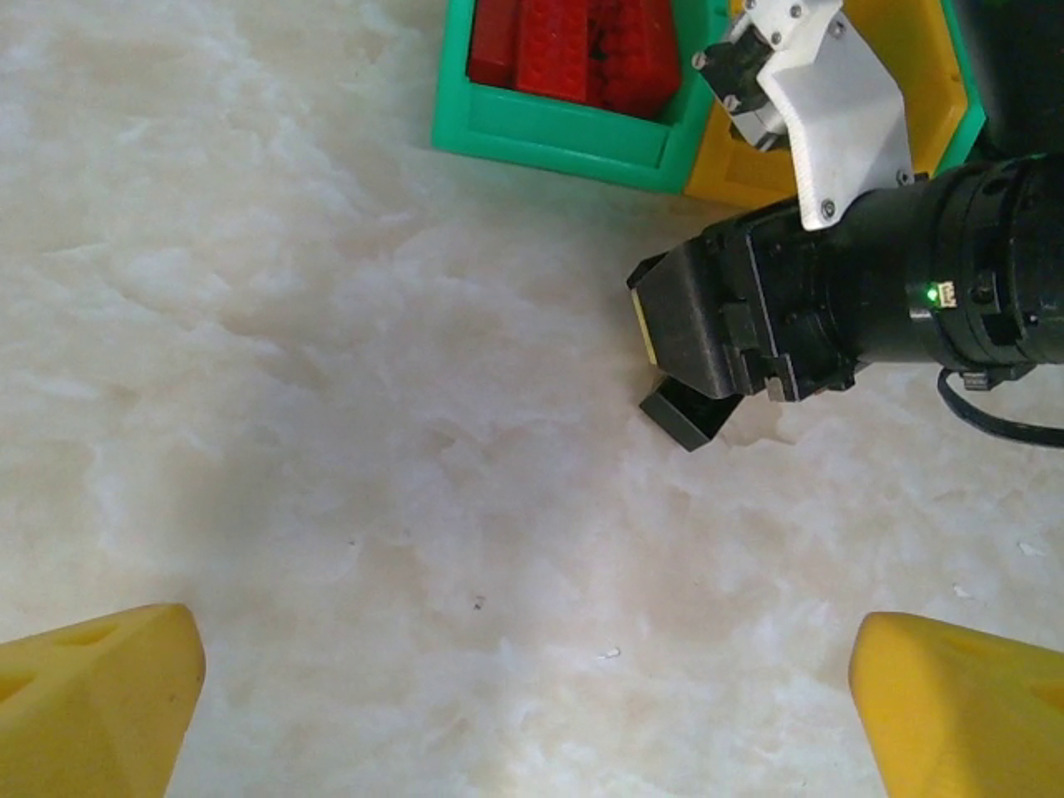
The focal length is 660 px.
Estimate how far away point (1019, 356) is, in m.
0.17
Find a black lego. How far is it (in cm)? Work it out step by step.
Location: (685, 419)
Edge pixels: (660, 379), (719, 428)
Apparent span = sqrt((719 - 660)**2 + (428 - 379)**2) = 77 px
Real span ~ 3.3 cm
Distance from the camera = focal length * real span / apparent span = 660 * 3.3 / 77 = 28.3 cm
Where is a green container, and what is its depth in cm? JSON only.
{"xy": [549, 142], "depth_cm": 29.1}
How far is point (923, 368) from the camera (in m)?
0.35
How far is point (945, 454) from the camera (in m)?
0.33
